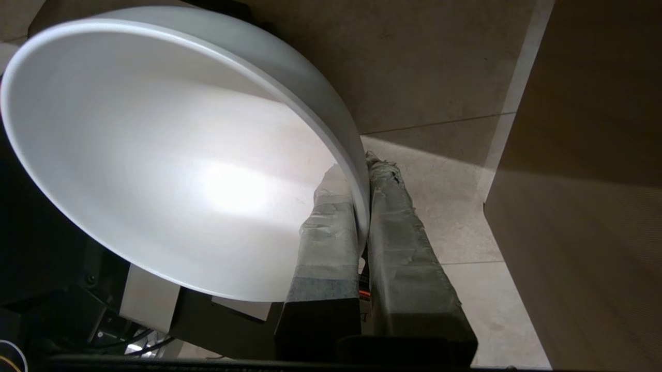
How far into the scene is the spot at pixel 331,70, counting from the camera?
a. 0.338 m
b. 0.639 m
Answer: b.
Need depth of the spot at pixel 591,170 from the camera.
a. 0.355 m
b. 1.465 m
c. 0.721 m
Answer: a.
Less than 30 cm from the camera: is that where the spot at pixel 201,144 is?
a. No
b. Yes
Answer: b.
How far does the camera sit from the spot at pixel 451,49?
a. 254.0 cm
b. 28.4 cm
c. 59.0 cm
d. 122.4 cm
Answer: c.
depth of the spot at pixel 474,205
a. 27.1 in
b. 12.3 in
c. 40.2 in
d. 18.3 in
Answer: a.
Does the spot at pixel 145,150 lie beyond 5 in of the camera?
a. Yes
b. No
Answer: a.
